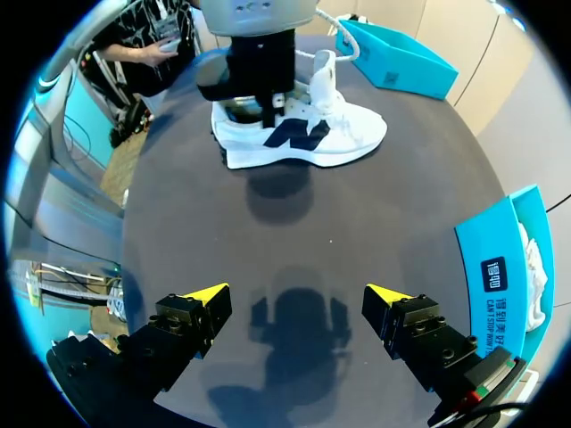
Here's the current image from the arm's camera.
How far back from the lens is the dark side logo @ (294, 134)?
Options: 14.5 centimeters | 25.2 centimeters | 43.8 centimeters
25.2 centimeters
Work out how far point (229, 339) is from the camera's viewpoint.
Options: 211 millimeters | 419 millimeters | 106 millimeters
211 millimeters
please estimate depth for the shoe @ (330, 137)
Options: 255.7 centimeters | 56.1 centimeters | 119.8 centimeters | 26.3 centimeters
26.3 centimeters
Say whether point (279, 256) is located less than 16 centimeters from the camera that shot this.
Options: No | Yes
No
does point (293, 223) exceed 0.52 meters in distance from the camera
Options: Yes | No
No
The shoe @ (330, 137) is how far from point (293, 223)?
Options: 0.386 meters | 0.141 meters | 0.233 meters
0.141 meters
